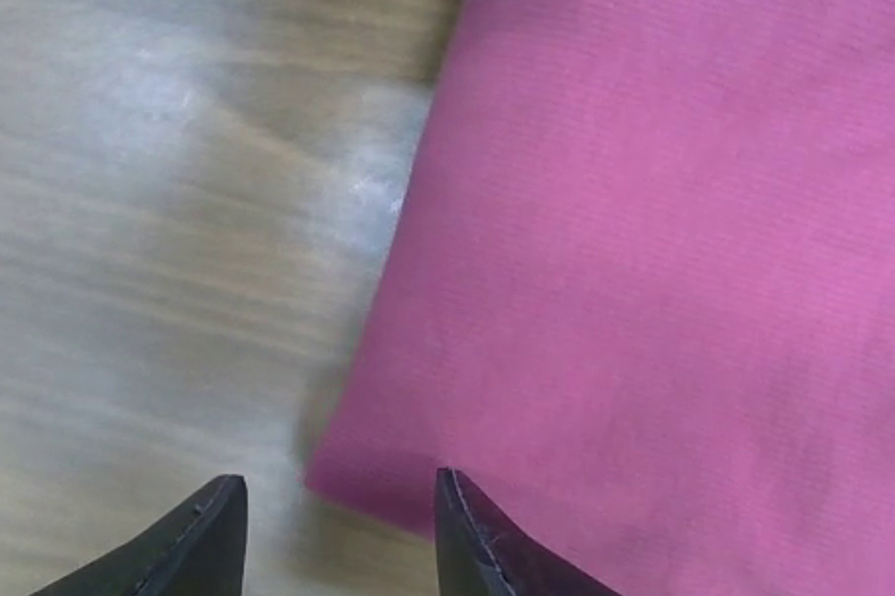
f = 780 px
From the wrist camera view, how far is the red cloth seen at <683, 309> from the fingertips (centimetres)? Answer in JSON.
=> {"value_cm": 8.1}
